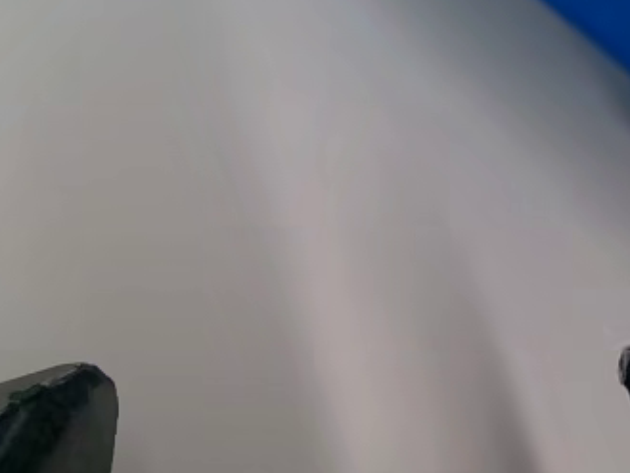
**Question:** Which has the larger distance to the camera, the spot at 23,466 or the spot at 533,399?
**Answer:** spot at 533,399

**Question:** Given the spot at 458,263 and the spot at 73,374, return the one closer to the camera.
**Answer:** spot at 73,374

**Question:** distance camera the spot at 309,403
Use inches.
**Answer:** 6.1

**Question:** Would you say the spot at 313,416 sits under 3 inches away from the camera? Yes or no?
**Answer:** no

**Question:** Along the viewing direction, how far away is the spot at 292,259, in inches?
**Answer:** 6.8

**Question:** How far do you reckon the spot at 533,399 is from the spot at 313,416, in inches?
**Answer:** 1.8

